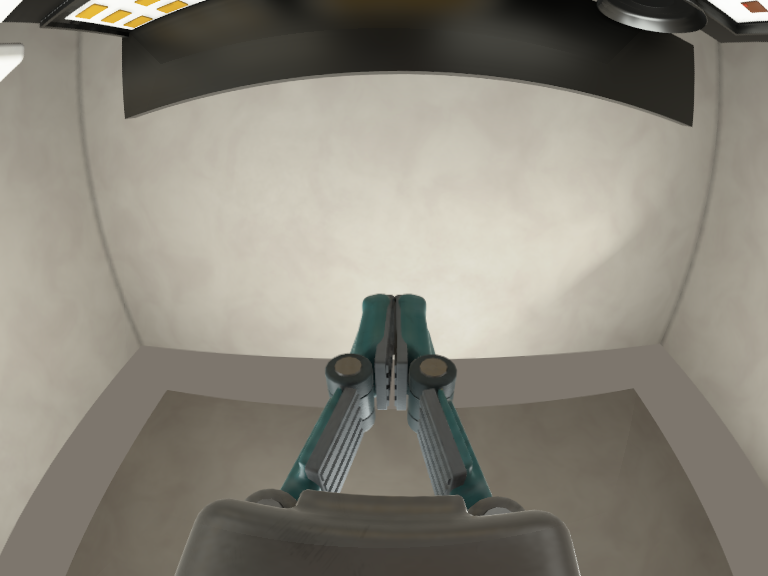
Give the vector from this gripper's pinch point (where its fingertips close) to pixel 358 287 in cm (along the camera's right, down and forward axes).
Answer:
(-13.9, -2.2, 161.9)

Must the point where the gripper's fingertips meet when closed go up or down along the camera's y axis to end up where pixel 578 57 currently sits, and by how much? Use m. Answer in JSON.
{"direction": "up", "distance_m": 0.600}

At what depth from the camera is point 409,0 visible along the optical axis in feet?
1.833

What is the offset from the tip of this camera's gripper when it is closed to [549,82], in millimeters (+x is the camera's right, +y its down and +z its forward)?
(402, -524, 497)

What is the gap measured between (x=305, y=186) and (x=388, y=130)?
472mm

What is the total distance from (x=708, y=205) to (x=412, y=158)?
1993mm

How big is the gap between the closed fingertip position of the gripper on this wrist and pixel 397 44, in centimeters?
75.1

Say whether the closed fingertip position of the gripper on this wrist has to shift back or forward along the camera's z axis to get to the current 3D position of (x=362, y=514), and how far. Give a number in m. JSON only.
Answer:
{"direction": "back", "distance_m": 0.085}

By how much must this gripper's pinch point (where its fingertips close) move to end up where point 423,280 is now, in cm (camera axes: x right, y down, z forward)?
(20.3, -5.9, 158.9)

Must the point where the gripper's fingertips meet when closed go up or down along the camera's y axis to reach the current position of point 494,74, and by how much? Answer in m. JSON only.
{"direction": "up", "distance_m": 0.522}

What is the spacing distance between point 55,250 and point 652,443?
423.1 cm

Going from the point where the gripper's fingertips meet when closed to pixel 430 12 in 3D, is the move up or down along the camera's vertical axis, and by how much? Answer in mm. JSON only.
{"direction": "up", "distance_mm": 654}

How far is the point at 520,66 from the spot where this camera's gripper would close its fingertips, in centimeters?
80.1

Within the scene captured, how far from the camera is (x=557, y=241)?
1.591 m

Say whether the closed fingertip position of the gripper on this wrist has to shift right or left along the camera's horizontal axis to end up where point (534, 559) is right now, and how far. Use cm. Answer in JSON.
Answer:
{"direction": "right", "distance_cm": 2.0}

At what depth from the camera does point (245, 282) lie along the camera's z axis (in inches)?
69.21

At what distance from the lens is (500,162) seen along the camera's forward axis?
1420 millimetres

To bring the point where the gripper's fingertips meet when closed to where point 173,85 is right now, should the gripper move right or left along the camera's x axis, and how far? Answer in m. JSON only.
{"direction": "left", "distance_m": 0.566}

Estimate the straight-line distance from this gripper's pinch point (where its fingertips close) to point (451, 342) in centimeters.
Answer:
184.4

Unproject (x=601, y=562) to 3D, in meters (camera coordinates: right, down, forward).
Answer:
(1.230, 1.553, 1.116)
